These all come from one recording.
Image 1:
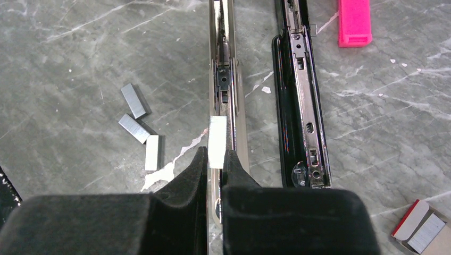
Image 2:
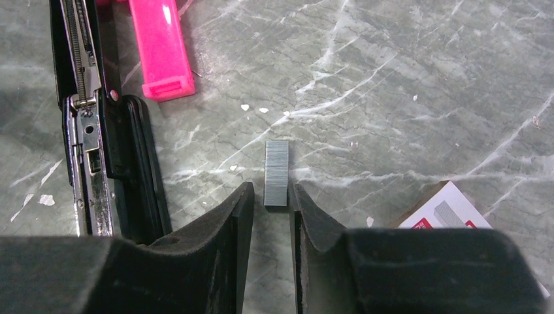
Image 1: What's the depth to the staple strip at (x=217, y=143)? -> approx. 14.8 centimetres
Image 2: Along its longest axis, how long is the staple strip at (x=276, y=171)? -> approx. 3.9 centimetres
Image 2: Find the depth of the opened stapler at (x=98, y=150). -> approx. 13.2 centimetres
